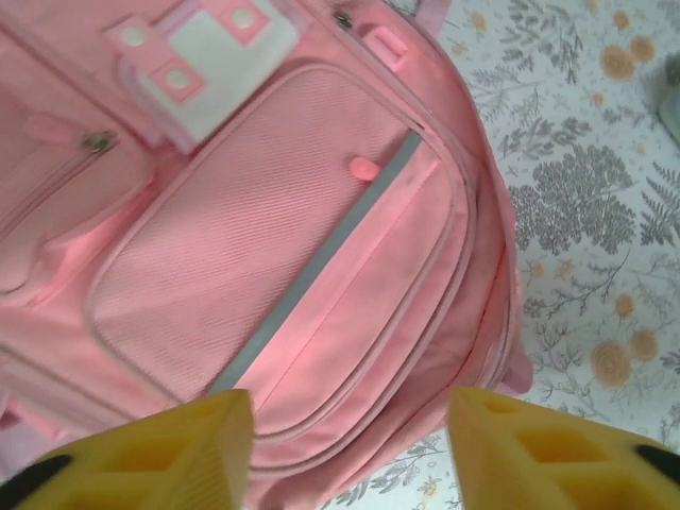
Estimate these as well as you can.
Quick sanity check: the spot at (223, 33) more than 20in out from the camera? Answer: no
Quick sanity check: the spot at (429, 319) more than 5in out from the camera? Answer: yes
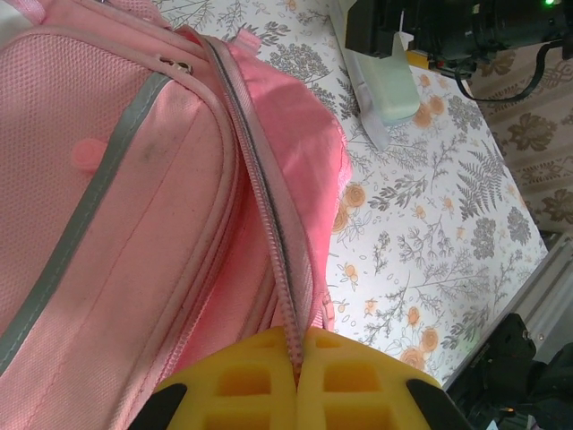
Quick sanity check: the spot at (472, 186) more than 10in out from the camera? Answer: yes
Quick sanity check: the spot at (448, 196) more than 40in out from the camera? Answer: no
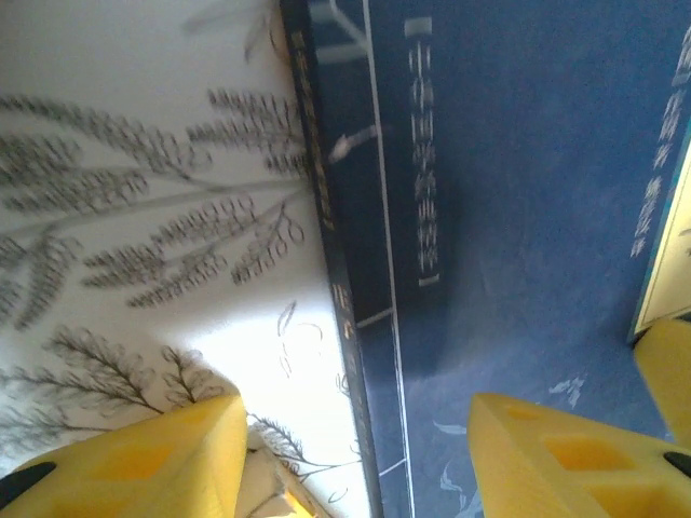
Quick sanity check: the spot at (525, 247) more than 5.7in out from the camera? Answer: no
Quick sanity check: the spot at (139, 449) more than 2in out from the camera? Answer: yes
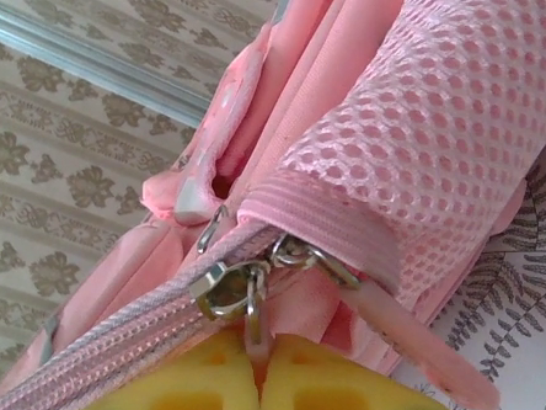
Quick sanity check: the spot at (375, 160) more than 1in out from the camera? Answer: yes
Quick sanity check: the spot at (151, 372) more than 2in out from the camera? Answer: yes
